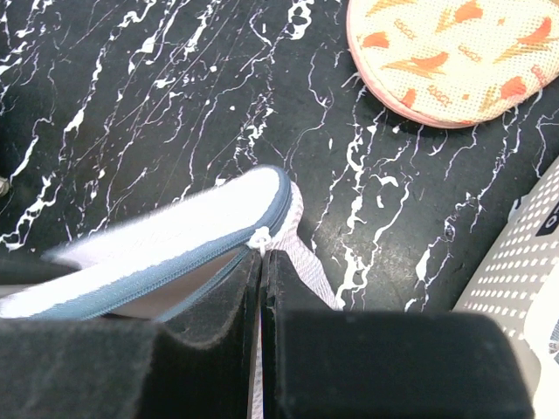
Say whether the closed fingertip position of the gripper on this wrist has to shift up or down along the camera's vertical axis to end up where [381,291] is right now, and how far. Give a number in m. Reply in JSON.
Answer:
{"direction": "down", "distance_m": 0.050}

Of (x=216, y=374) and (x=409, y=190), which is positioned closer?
(x=216, y=374)

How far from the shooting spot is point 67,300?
0.13 metres

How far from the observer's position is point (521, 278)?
0.622 ft

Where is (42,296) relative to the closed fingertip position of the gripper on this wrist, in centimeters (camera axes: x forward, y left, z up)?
(-1.2, 8.0, -1.3)

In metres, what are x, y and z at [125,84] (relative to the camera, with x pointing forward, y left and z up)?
(0.395, 0.160, 0.130)

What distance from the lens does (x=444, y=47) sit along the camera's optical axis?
1.006ft

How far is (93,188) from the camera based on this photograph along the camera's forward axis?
37.8 centimetres

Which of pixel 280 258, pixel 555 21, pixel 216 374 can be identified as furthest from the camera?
pixel 555 21

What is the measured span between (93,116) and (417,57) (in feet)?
1.05

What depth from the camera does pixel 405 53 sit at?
0.31m

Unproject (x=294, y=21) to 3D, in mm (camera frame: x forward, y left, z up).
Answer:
(375, -15, 186)

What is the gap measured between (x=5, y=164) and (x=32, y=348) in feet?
1.51

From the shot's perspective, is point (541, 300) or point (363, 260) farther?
point (363, 260)

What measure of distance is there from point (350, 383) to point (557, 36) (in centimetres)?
36.9

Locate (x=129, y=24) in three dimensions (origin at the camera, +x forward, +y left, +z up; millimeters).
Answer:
(408, 161, 198)

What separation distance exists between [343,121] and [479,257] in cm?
16.5

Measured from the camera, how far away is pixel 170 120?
378mm

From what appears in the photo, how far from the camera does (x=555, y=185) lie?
0.796 ft

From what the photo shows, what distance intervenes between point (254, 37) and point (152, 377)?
391mm

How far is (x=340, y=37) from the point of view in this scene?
364 millimetres

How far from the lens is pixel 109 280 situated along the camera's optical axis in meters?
0.14

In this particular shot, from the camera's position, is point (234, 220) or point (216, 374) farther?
point (234, 220)

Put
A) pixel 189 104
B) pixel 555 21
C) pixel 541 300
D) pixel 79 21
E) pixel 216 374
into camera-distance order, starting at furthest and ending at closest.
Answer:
pixel 79 21 > pixel 189 104 > pixel 555 21 > pixel 541 300 > pixel 216 374

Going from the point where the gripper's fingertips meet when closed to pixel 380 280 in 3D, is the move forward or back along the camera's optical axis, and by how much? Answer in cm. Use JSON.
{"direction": "forward", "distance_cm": 16.7}

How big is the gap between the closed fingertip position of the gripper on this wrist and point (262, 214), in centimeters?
1.8

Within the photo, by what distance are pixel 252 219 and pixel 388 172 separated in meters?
0.21
